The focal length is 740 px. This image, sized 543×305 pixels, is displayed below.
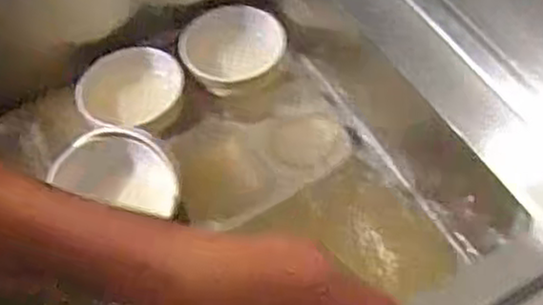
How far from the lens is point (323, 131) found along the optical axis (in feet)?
2.578

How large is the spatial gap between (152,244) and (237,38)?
0.539 metres

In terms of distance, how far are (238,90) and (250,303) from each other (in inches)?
18.60

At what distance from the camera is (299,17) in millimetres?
844

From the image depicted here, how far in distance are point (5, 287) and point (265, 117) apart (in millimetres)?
449

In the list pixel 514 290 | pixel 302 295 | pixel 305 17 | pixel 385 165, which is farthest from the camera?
pixel 305 17

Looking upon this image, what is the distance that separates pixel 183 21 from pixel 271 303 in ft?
1.942

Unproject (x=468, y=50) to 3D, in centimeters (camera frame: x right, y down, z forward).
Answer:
(17.4, -9.1, 64.9)

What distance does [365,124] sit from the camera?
780 mm

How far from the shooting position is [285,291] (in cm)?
34.9

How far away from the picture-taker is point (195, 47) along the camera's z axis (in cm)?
88.1

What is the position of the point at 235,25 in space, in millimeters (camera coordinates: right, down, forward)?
(-42, -149, 870)

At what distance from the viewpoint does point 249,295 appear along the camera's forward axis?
1.157ft

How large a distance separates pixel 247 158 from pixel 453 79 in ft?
0.839

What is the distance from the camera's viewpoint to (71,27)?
34.29 inches

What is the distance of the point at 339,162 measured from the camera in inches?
30.07

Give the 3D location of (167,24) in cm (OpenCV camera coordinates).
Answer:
(-12.3, -15.2, 88.9)

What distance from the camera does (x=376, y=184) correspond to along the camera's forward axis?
29.78 inches

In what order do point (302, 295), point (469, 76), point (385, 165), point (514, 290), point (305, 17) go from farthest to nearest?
point (305, 17), point (385, 165), point (469, 76), point (514, 290), point (302, 295)

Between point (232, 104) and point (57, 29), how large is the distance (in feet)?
0.748

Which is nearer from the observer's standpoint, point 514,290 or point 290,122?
point 514,290

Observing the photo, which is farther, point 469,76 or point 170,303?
point 469,76

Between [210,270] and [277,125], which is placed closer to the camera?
[210,270]
